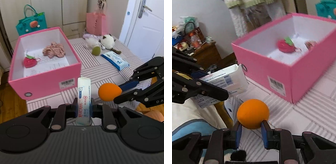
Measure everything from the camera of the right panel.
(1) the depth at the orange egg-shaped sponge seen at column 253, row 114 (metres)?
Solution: Estimated at 0.143m.
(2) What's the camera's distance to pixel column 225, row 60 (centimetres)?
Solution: About 182.6cm from the camera.
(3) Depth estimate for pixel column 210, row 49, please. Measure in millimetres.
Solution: 1278mm or so.
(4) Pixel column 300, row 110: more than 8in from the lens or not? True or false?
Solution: True.
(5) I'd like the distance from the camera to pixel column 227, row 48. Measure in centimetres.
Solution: It's roughly 178.6cm from the lens.
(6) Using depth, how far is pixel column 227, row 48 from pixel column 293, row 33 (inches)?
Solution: Straight line: 55.5in.
